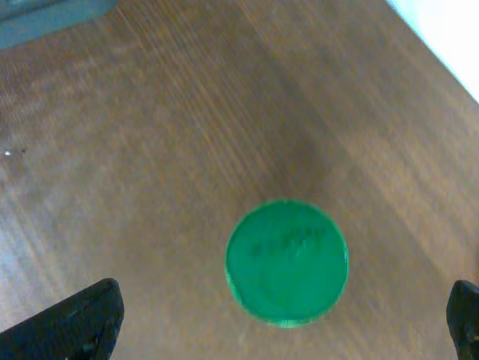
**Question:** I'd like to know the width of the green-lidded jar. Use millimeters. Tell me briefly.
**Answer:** To fit around the green-lidded jar, the fingers should spread 64 millimetres.

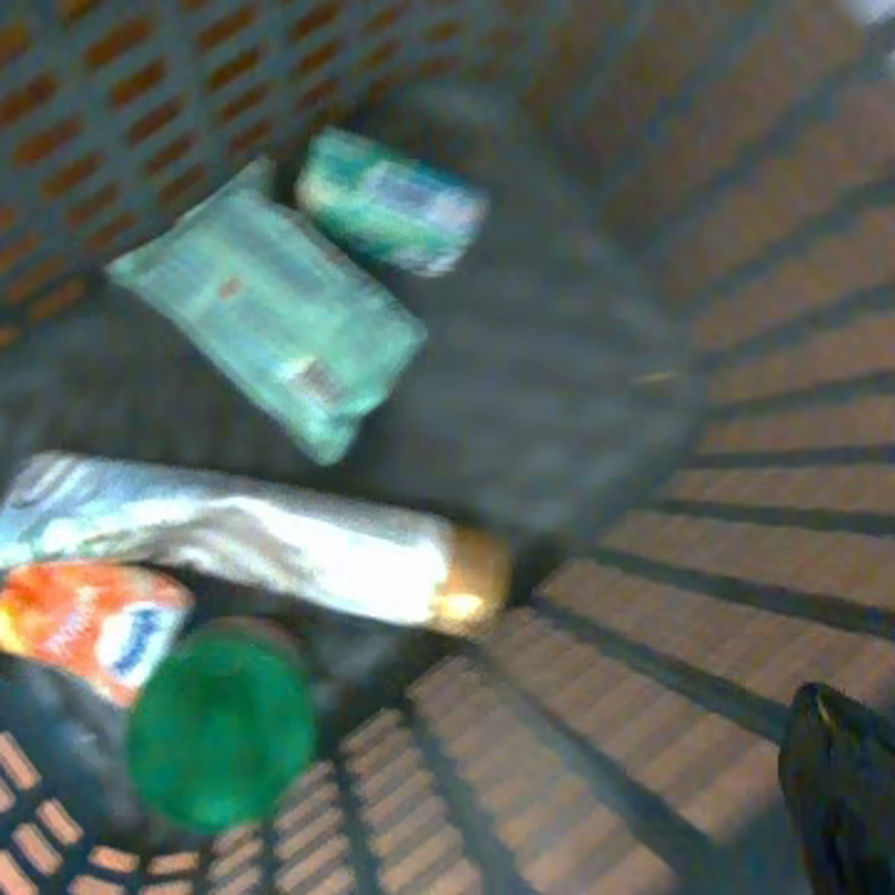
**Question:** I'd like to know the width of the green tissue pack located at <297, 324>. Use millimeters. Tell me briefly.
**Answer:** To fit around the green tissue pack located at <297, 324>, the fingers should spread 72 millimetres.

